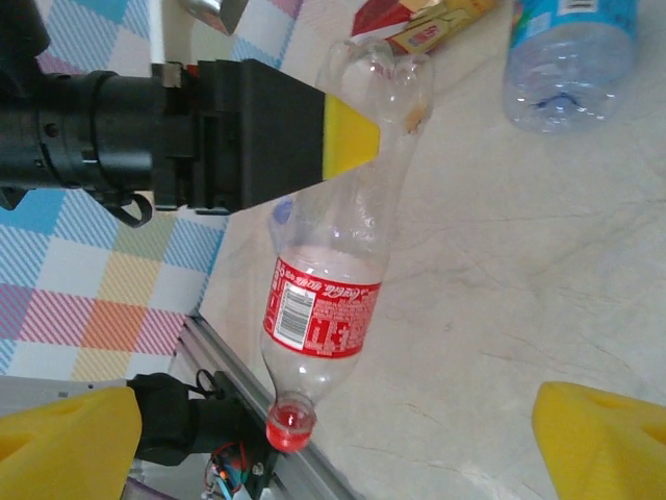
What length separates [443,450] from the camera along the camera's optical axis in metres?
0.29

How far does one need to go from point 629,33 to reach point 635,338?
0.559ft

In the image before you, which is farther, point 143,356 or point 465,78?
point 143,356

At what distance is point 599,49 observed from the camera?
0.23 meters

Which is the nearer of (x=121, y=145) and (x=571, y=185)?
(x=121, y=145)

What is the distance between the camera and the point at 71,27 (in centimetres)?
60.4

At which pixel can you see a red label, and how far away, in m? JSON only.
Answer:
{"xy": [325, 302], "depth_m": 0.214}

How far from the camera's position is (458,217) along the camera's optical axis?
1.107ft

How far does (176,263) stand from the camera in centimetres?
75.6

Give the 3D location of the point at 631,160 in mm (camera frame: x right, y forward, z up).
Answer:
(184, 246, 55)

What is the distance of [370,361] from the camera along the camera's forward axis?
374 millimetres

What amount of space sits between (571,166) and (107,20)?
68.6 centimetres

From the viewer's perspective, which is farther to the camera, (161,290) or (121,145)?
(161,290)

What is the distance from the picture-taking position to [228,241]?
71.6cm

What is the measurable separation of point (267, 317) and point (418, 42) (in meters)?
0.31

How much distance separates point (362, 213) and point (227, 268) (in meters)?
0.51

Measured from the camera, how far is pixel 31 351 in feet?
2.14

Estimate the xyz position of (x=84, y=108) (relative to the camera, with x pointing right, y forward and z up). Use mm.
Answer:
(-109, 181, 64)
